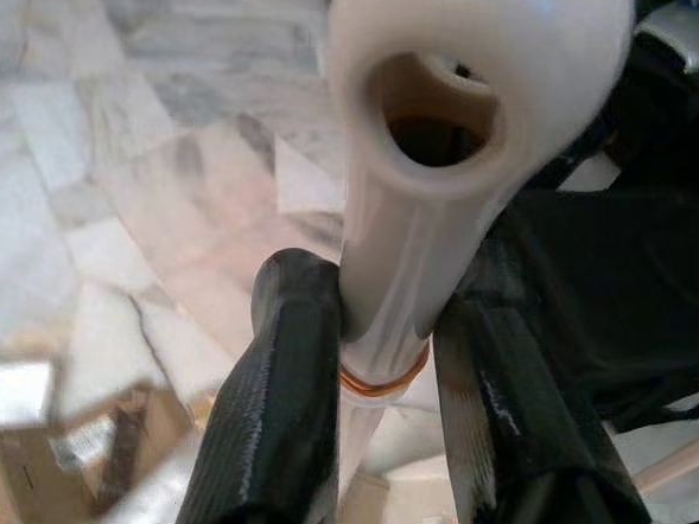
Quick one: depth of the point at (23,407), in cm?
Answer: about 72.0 centimeters
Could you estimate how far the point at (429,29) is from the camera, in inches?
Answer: about 2.9 inches
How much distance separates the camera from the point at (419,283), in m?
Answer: about 0.076 meters
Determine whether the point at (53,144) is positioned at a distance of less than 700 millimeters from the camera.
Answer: no
